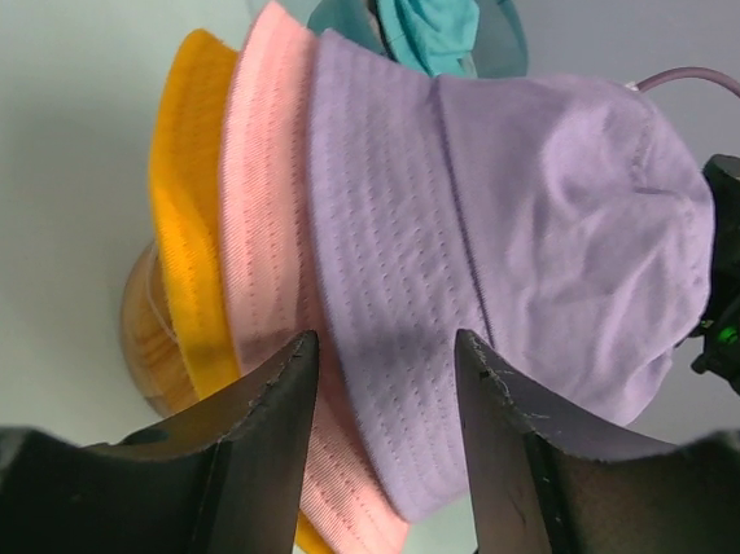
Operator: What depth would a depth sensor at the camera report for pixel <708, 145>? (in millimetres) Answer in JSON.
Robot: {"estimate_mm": 624}
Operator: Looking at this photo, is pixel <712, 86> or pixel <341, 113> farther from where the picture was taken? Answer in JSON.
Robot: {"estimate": "pixel <712, 86>"}
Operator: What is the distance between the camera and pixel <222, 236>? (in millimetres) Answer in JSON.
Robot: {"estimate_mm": 145}
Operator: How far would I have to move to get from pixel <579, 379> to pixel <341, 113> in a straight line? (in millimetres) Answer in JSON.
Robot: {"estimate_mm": 120}
